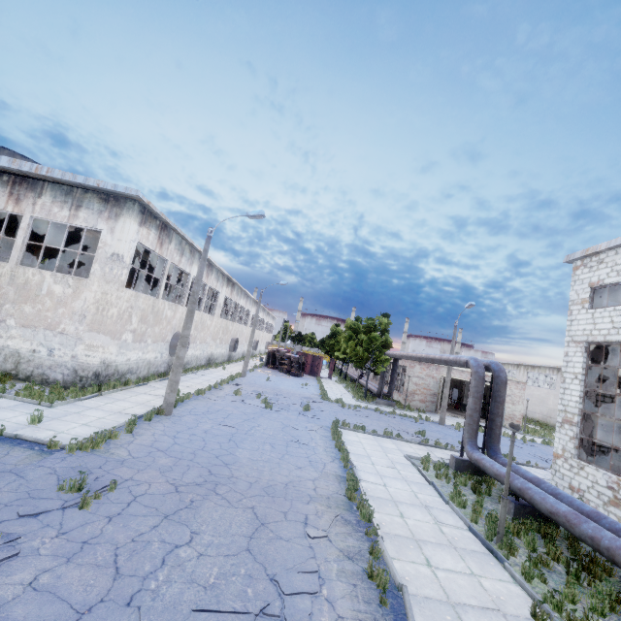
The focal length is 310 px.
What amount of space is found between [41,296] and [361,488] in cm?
1709

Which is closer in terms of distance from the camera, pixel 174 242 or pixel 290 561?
pixel 290 561

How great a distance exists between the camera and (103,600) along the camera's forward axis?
4660 millimetres

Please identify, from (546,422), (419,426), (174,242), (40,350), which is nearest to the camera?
(40,350)

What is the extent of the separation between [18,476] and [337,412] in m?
17.8

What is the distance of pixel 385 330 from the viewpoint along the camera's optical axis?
32.5 meters

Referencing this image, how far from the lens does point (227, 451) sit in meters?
11.3

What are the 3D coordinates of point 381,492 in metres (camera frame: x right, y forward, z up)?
(2.39, 10.42, -6.11)

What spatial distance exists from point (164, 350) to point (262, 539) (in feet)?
60.5

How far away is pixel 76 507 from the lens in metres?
6.60

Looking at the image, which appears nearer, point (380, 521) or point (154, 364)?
point (380, 521)

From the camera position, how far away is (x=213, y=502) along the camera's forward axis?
25.8 feet

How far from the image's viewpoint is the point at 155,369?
21641mm

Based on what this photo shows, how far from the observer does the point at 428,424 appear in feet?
82.4

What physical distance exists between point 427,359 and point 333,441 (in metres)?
8.89

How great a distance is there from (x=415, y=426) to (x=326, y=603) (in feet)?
64.6

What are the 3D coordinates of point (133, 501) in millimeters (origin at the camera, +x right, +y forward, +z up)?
(-4124, 7230, -4440)

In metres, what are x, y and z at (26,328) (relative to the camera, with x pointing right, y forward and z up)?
(-13.83, 15.12, -0.87)

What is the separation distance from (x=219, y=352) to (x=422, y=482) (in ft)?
96.0

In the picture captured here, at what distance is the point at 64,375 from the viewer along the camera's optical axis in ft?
48.9

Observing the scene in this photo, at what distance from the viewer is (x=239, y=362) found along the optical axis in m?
45.2

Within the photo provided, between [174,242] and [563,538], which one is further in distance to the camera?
[174,242]

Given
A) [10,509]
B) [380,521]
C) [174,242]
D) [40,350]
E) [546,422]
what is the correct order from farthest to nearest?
[546,422]
[174,242]
[40,350]
[380,521]
[10,509]
